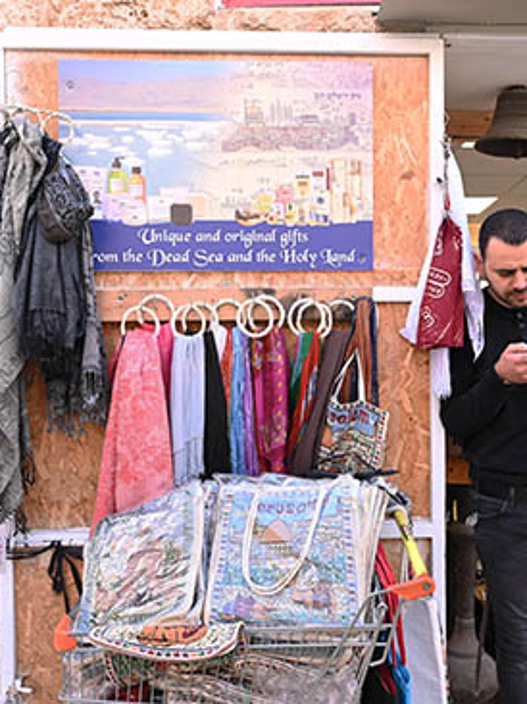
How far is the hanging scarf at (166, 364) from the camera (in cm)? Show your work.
Opposite edges: (167, 322), (167, 405)
Physical size: about 26.2 cm
Size in pixels = 405 - 322 = 83 px
Focal length: about 740 px
Depth = focal length * physical size / size in pixels = 740 * 26.2 / 83 = 233.6 cm
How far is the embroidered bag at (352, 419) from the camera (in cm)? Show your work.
Opposite edges: (357, 351), (343, 474)
Physical size: about 38.4 cm
Size in pixels = sqrt((357 - 343)^2 + (474 - 351)^2) = 124 px
Depth = focal length * physical size / size in pixels = 740 * 38.4 / 124 = 229.2 cm
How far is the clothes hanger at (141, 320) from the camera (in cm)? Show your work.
Opposite edges: (120, 323), (160, 323)
Physical size: about 13.1 cm
Size in pixels = 160 - 120 = 40 px
Depth = focal length * physical size / size in pixels = 740 * 13.1 / 40 = 242.3 cm
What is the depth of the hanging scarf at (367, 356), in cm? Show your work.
Opposite edges: (368, 296), (368, 401)
Physical size: about 33.7 cm
Size in pixels = 401 - 296 = 105 px
Depth = focal length * physical size / size in pixels = 740 * 33.7 / 105 = 237.5 cm
